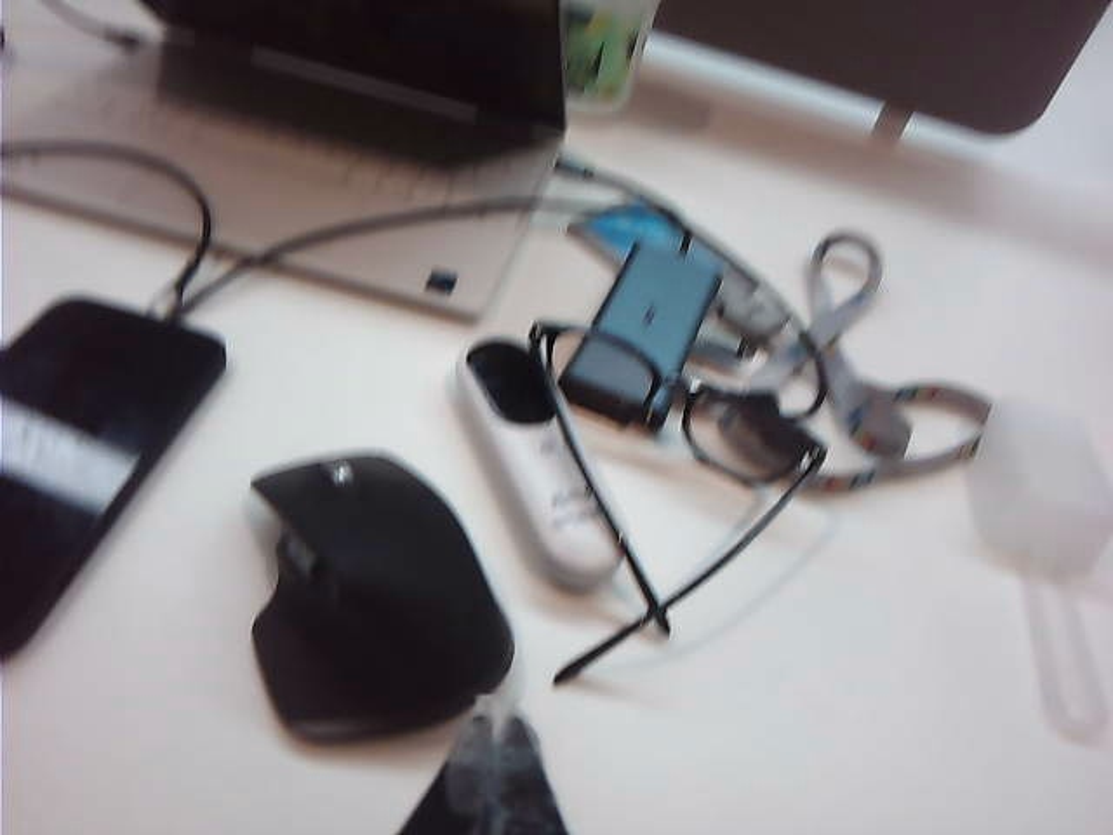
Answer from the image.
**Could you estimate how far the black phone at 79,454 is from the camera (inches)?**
It's roughly 12.1 inches from the lens.

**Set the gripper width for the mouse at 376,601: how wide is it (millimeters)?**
About 81 millimeters, judging by the image.

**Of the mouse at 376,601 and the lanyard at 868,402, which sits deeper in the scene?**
Probably the lanyard.

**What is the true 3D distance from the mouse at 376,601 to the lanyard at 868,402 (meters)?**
Approximately 0.272 meters.

